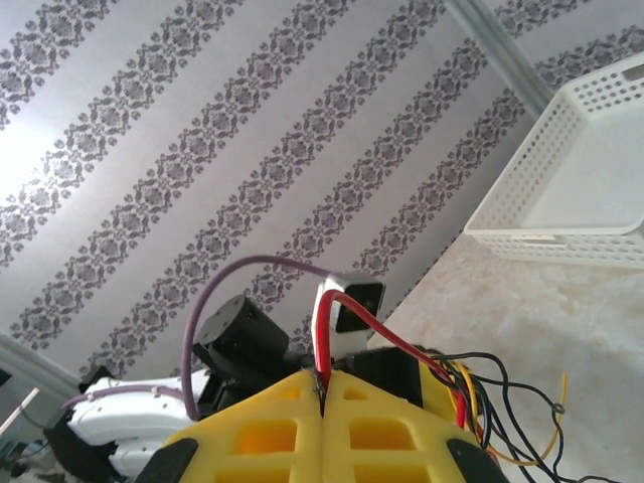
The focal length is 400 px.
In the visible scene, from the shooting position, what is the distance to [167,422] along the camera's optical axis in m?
0.40

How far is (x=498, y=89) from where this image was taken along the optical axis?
2.655ft

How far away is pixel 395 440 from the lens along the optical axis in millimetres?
72

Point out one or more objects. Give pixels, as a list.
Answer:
- red strand [324,332]

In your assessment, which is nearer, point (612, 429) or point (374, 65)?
point (612, 429)

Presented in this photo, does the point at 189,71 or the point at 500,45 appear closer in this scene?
the point at 189,71

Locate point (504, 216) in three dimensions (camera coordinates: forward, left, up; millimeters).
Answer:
(631, -292, 46)

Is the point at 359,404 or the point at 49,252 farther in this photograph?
the point at 49,252

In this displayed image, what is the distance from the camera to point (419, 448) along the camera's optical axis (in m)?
0.06

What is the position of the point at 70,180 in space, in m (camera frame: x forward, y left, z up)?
(0.662, 0.424, 0.110)

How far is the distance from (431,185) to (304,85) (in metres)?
0.32

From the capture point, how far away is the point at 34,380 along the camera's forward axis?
0.69 meters

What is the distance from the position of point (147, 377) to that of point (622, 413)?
729mm

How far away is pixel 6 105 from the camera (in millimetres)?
621

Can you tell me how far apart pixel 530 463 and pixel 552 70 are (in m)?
0.71

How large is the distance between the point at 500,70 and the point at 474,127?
12.3 centimetres

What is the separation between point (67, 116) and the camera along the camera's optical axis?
0.64m

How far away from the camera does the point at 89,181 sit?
2.192 feet
